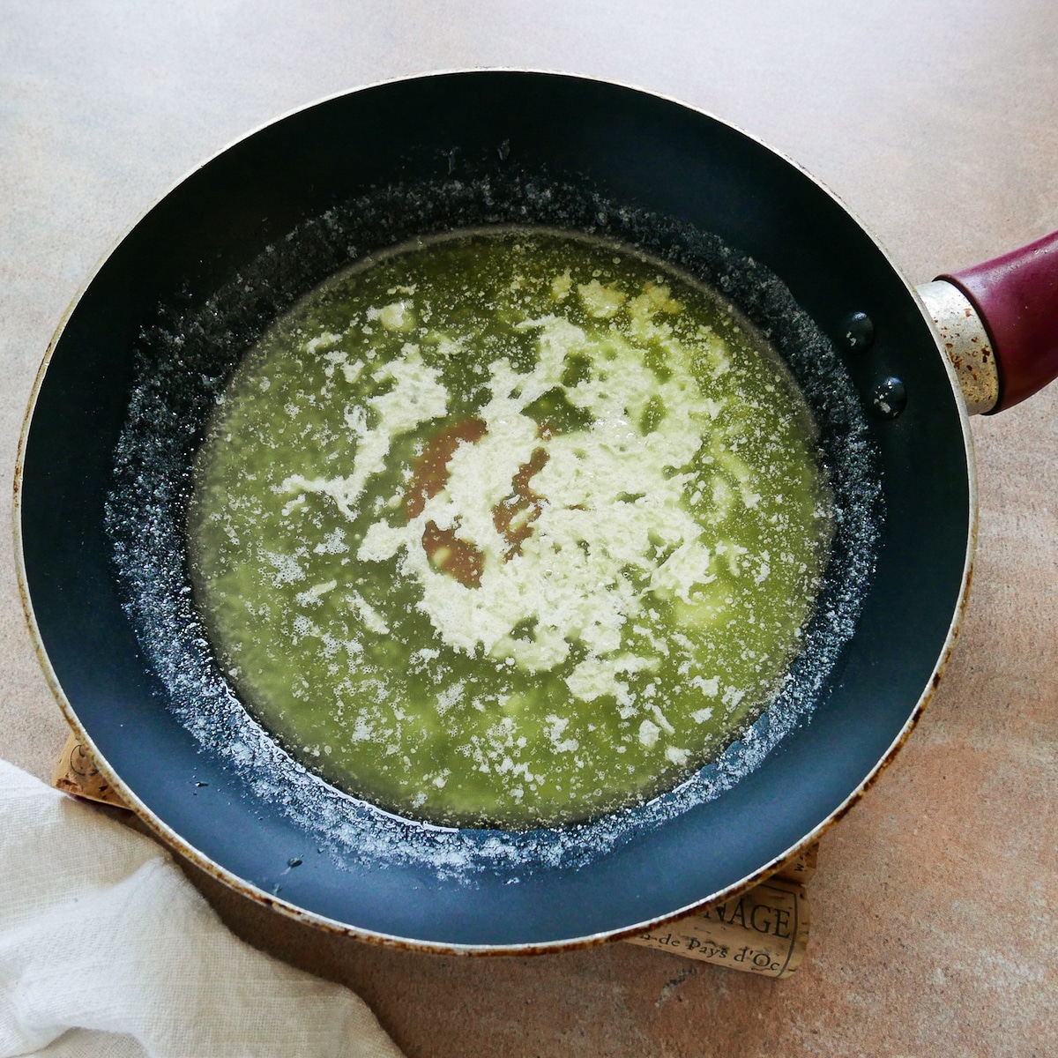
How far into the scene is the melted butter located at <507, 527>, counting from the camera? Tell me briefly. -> 315 mm from the camera.
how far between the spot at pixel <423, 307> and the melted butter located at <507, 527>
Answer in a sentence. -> The distance is about 70 mm.
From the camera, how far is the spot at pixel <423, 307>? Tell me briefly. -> 337 mm or so.
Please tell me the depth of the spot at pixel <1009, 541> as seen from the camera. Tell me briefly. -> Somewhere near 323 mm.
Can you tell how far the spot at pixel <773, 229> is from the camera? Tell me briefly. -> About 319 mm.
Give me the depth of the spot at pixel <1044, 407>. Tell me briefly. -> About 330 mm from the camera.
